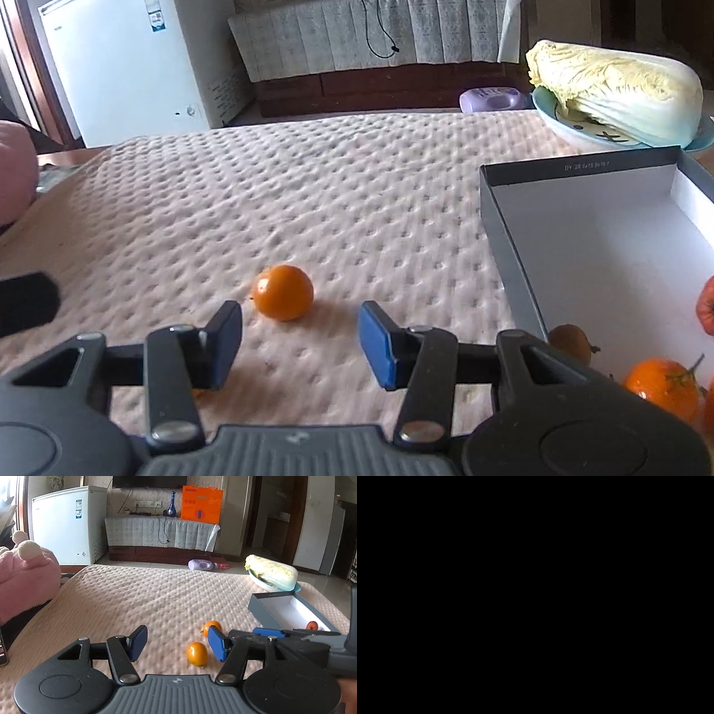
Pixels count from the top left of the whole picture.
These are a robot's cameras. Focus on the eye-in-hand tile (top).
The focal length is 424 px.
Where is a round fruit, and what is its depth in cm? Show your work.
Pixel: (283, 292)
Edge pixels: (255, 281), (312, 303)
Size in the image = √((312 − 255)² + (303 − 281)²) = 61 px
Real size ≈ 3.5 cm
Distance = focal length × real size / size in the image = 424 × 3.5 / 61 = 24.3 cm
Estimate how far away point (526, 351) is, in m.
0.078
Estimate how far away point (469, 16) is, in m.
1.409
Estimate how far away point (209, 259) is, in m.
0.307
